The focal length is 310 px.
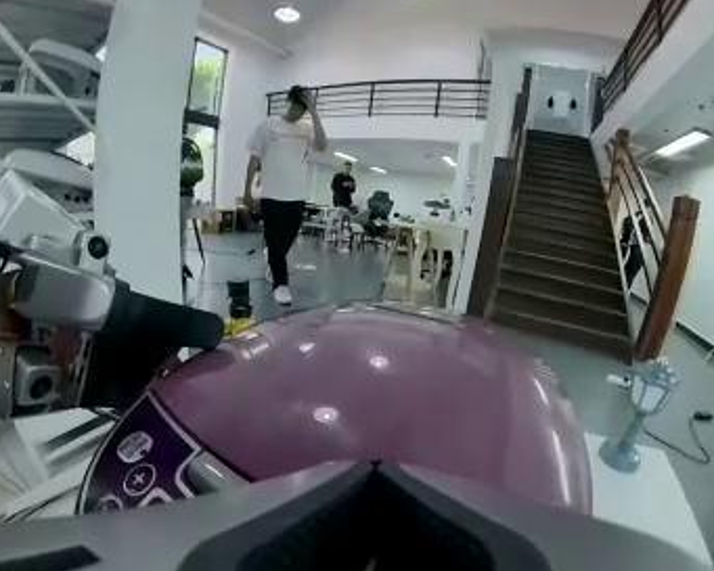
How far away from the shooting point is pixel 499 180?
209.6 centimetres

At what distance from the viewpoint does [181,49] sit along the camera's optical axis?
936mm

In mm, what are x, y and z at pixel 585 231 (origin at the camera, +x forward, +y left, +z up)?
(2927, -2455, 629)

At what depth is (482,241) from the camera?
2227 millimetres

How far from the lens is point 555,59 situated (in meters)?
5.263

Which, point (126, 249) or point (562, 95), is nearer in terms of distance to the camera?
point (126, 249)

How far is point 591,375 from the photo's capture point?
65.41 inches

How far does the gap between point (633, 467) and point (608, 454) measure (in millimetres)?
49

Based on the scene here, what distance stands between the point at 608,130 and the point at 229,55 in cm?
767.5

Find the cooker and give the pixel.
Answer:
(384, 385)

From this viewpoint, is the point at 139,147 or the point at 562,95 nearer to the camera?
the point at 139,147

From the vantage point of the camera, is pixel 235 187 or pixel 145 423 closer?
pixel 145 423

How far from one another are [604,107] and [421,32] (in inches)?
160.89

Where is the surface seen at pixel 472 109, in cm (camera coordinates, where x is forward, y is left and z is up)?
(595.4, -234.5, 372.6)

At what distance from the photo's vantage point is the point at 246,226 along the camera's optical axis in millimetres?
7116

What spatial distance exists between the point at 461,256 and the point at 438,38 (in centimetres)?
612.3

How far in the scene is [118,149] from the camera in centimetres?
89.0

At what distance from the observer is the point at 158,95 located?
933mm
